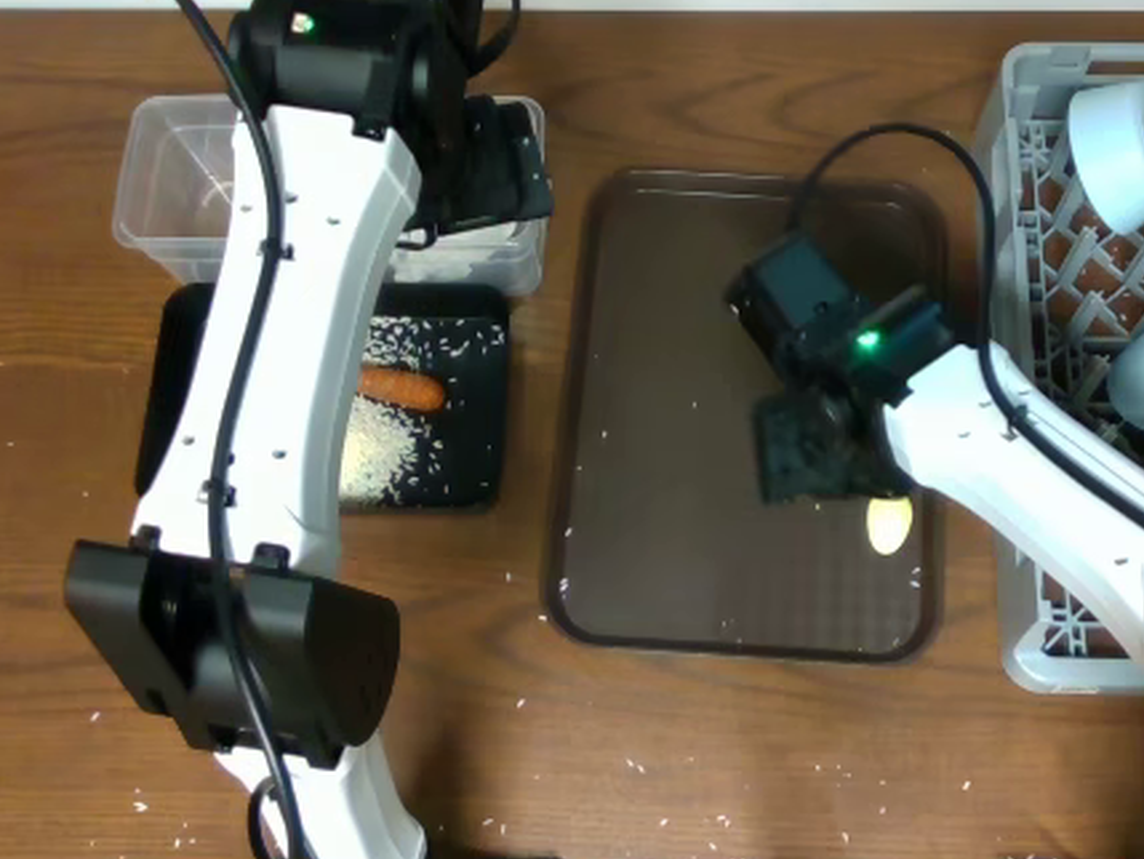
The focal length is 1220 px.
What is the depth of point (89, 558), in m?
0.439
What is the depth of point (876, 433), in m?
0.593
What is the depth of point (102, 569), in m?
0.438
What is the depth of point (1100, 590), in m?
0.496
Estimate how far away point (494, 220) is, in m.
0.678
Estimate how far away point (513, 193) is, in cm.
67.2
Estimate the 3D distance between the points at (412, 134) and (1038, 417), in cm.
29.4
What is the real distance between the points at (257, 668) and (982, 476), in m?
0.309
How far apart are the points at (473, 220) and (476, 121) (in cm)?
5.4
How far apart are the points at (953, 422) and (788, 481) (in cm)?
22.1
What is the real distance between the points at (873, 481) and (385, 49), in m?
0.405
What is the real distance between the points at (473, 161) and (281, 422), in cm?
26.4
